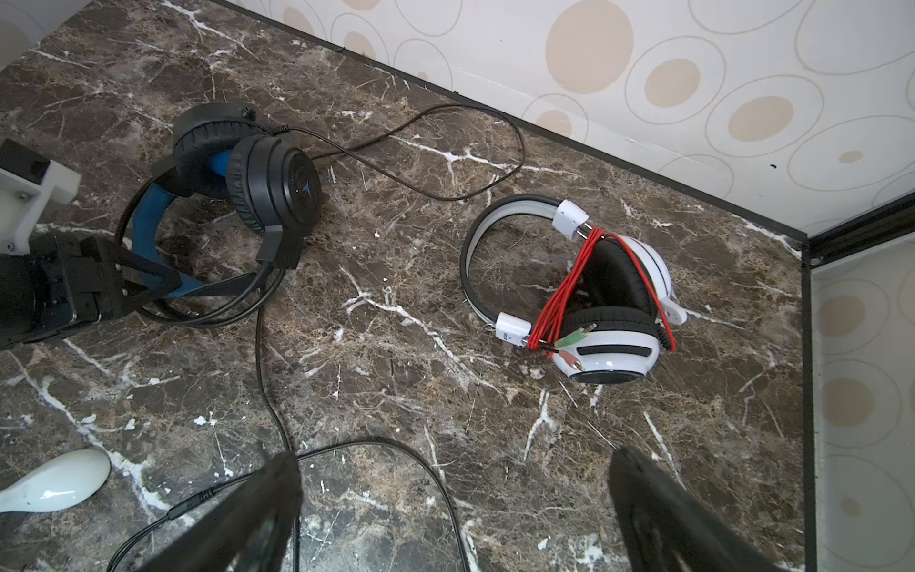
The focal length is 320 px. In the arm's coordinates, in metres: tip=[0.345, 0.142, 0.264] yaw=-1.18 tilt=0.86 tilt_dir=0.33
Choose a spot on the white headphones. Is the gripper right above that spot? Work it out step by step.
White headphones: at (615, 334)
Where the gripper would land: (435, 436)
Offset right in the image ≈ 0.151 m
Offset up in the image ≈ 0.076 m
Image right, in the arm's axes = (cos(yaw), sin(yaw)) = (cos(-1.18), sin(-1.18)) = (0.381, -0.925)
Image up, in the arm's axes = (-sin(yaw), cos(yaw)) = (0.925, 0.381)
Move = offset right × image right + offset up × image up = 0.151 × (0.381, -0.925) + 0.076 × (0.925, 0.381) = (0.128, -0.111) m
New position = tip + move = (0.345, 0.142) + (0.128, -0.111) = (0.473, 0.031) m
Length of the move = √(0.128² + (-0.111)²) = 0.169 m
Lined up (within 0.02 m)? 0.169 ≥ 0.02, so no
